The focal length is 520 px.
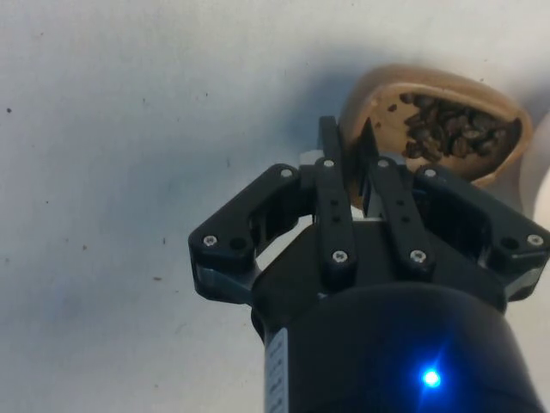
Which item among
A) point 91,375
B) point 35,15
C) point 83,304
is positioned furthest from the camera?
point 91,375

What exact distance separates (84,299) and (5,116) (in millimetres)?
139

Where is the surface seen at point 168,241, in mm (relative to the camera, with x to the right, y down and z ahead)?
(-71, 17, 339)

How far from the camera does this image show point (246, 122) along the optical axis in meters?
0.295

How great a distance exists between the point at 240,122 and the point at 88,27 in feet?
0.292

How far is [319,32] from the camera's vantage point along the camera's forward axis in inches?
10.60

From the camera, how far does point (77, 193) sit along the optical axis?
0.311 m

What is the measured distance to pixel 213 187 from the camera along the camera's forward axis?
318mm

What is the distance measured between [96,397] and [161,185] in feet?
0.702

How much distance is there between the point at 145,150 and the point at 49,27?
0.255 feet

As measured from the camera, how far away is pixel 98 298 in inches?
14.27

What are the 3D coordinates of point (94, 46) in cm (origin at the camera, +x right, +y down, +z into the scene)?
(-9.0, -8.4, 26.2)

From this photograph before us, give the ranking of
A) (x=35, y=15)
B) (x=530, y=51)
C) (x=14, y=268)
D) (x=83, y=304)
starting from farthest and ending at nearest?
(x=83, y=304)
(x=14, y=268)
(x=530, y=51)
(x=35, y=15)

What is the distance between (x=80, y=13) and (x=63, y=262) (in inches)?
6.36

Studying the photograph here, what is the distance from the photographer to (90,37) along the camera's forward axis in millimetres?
259

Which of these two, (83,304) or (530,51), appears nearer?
(530,51)

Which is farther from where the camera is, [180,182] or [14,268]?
[14,268]

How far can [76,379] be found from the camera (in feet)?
1.345

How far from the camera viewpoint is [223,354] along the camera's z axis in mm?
412

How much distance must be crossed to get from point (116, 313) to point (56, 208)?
9.5 centimetres

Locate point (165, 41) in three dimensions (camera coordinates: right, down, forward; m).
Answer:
(-0.056, -0.087, 0.264)

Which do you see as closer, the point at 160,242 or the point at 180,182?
the point at 180,182

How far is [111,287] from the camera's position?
14.09 inches
